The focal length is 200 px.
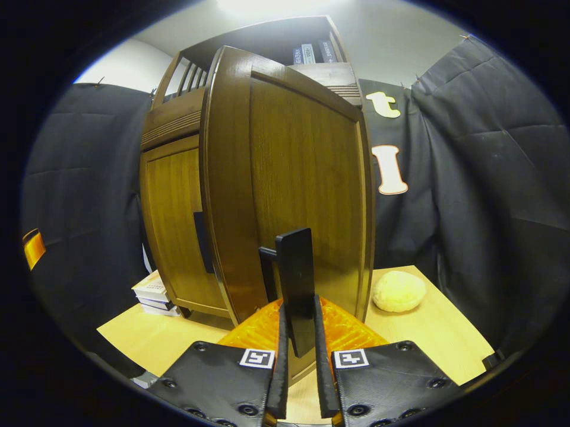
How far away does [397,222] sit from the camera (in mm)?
1034

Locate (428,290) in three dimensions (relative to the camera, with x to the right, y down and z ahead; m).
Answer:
(0.544, 0.340, 0.528)

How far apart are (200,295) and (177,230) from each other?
0.21 metres

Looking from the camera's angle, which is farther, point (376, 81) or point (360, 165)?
point (376, 81)

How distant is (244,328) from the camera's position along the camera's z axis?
9.8cm

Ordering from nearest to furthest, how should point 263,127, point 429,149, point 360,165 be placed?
1. point 263,127
2. point 360,165
3. point 429,149

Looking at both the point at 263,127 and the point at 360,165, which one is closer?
the point at 263,127

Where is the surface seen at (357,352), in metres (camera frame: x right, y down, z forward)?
(0.032, 0.075, 0.063)

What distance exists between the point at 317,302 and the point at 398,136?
1.28 m

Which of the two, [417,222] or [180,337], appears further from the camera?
[417,222]

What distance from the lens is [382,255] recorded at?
1067mm

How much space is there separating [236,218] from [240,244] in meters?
0.02

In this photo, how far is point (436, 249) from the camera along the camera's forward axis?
868 mm

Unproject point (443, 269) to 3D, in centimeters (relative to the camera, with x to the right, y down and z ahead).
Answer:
(87.8, 35.7, 76.0)

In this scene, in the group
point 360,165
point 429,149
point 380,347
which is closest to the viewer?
point 380,347

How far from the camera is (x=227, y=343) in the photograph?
8.0cm

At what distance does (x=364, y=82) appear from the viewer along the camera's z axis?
1020mm

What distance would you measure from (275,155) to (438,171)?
1111 millimetres

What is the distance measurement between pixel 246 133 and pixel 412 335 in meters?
0.64

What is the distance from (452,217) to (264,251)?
104.1 centimetres

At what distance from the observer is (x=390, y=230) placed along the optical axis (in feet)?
3.43

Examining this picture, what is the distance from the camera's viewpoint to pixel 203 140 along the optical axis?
4.77 inches

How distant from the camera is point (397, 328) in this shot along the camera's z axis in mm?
399
